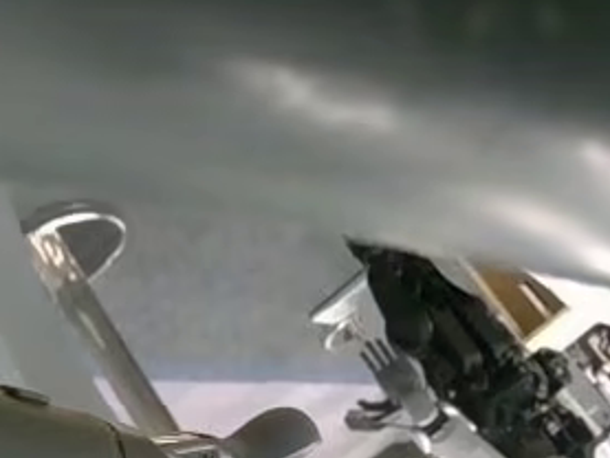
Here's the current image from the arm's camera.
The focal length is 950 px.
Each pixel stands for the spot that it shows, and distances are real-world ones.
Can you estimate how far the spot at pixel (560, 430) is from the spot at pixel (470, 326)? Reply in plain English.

Taking depth into account, the spot at pixel (470, 326) and the spot at pixel (560, 430) are 1.0 ft apart.

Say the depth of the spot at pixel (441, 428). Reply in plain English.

The depth of the spot at pixel (441, 428) is 6.5 ft.

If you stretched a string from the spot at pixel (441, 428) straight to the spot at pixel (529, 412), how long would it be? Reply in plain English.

distance from the spot at pixel (441, 428) to the spot at pixel (529, 412) is roughly 0.6 ft

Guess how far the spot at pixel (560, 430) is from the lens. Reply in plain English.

The distance from the camera to the spot at pixel (560, 430) is 6.6 ft.

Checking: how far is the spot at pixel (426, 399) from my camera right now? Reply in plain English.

The photo places the spot at pixel (426, 399) at a depth of 6.5 ft.

